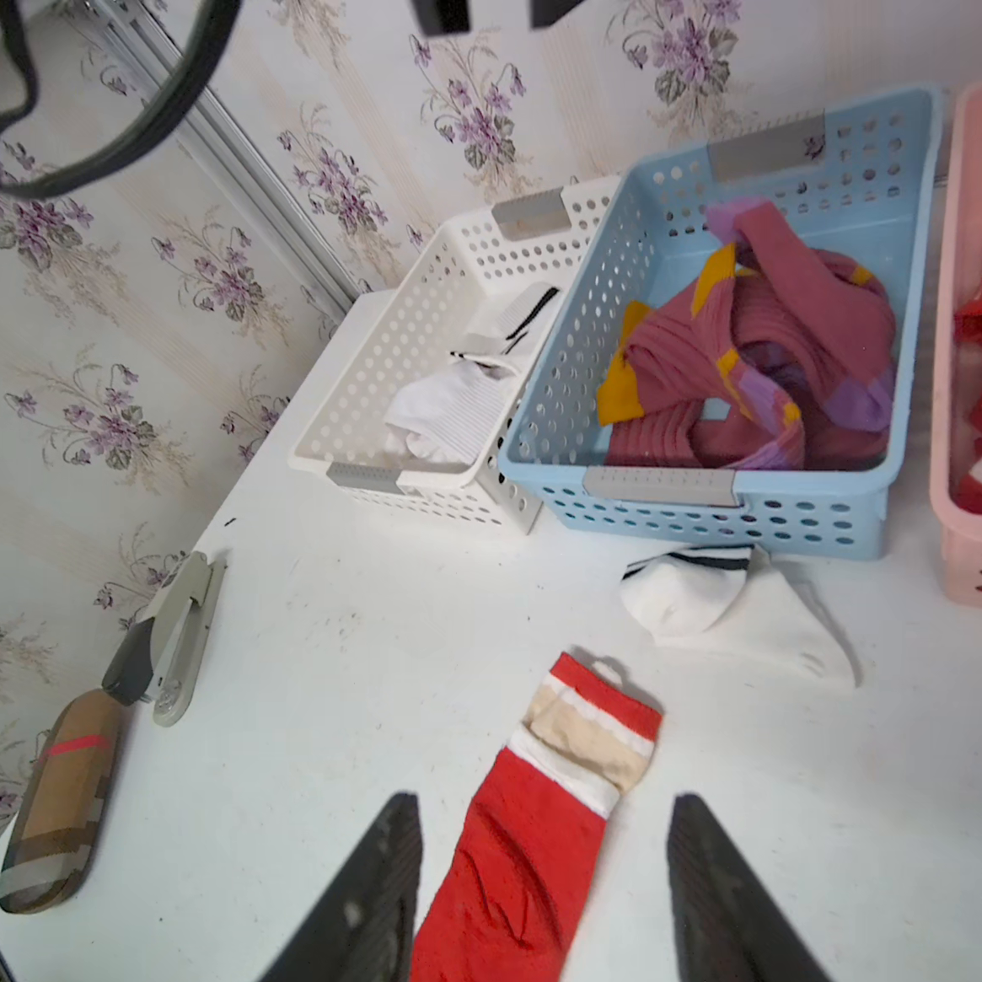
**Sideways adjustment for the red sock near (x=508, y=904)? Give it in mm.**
left 14 millimetres

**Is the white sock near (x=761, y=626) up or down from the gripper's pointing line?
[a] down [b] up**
a

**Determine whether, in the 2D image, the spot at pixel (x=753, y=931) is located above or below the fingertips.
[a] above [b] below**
b

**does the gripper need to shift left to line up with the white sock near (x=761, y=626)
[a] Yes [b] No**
b

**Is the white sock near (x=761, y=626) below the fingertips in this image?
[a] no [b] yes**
a

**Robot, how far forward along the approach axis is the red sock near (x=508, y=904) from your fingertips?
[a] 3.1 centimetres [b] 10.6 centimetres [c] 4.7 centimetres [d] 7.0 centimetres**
b

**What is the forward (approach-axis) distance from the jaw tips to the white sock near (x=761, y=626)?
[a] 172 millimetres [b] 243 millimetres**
a

